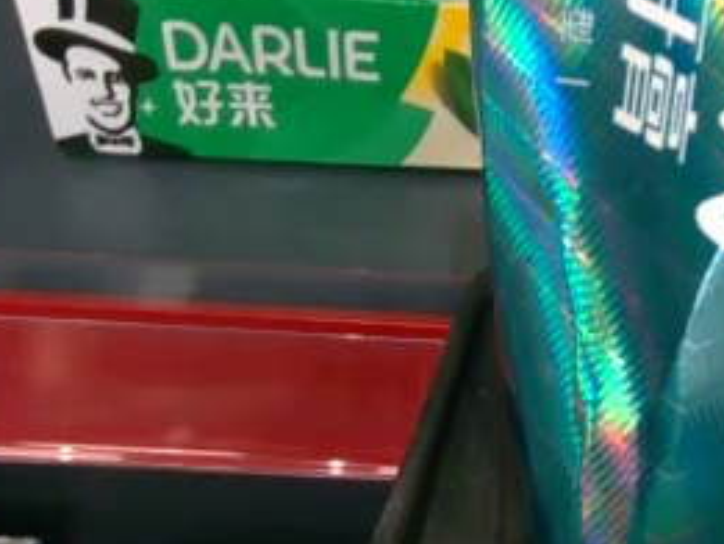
- the spot at (120, 81) depth from viewpoint: 25 cm.
- the spot at (234, 145) ↔ the spot at (40, 20) distance: 5 cm.
- d(the spot at (239, 70), the spot at (128, 240)): 5 cm.
- depth at the spot at (234, 145): 26 cm.
